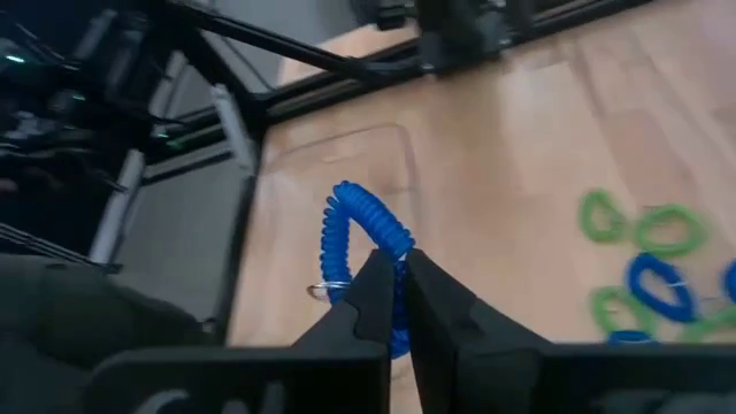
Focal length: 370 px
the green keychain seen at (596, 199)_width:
4 centimetres
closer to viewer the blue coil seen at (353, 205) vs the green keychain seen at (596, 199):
The blue coil
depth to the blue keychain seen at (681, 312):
30 centimetres
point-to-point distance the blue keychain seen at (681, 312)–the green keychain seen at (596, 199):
12 centimetres
